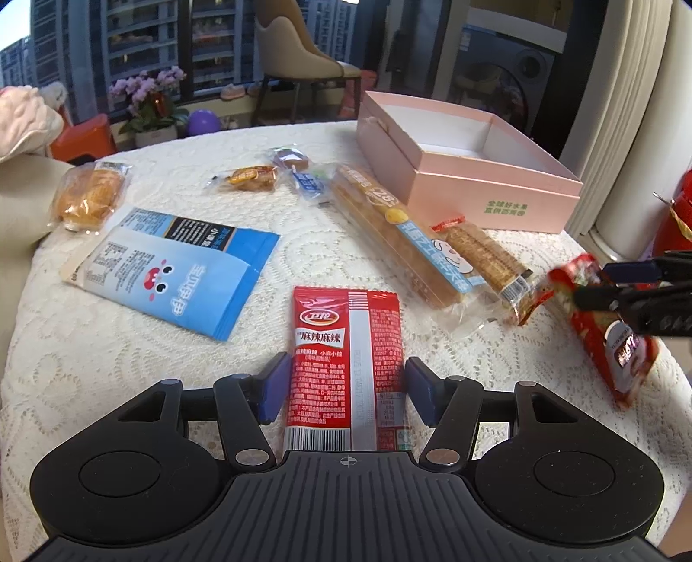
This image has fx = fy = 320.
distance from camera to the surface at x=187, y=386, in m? About 0.144 m from the camera.
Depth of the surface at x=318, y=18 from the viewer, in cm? I'd say 172.4 cm.
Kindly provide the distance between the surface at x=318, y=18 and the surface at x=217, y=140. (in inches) Roughly 87.4 in in a straight line.
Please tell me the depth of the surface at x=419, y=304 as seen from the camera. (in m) Its depth is about 0.205 m.
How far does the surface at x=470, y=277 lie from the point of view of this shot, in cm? It's about 18.3 cm away.
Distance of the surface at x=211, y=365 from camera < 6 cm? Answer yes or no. no
